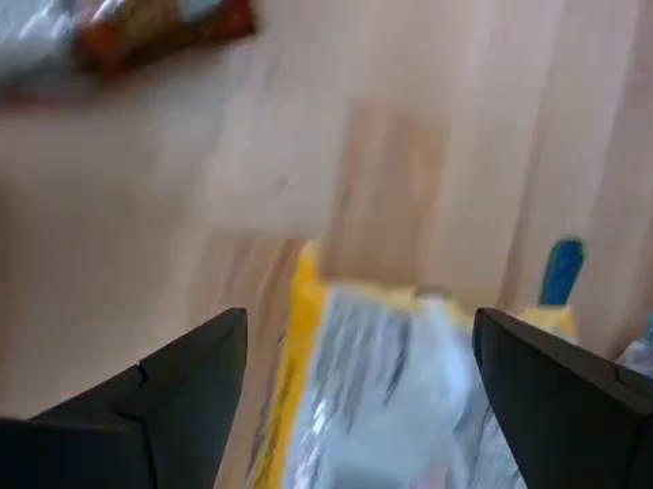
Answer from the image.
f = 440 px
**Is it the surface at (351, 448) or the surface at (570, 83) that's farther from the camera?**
The surface at (570, 83) is more distant.

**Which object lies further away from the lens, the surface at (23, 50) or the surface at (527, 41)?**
That would be the surface at (527, 41).

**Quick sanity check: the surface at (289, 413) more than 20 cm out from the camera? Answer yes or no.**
no

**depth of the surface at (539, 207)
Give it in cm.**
Close to 19.1 cm.

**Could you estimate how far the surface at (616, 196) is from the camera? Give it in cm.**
Close to 21.1 cm.

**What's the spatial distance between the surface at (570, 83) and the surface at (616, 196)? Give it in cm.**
Roughly 6.3 cm.

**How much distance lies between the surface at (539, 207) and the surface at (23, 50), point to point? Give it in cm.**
They're about 18.8 cm apart.

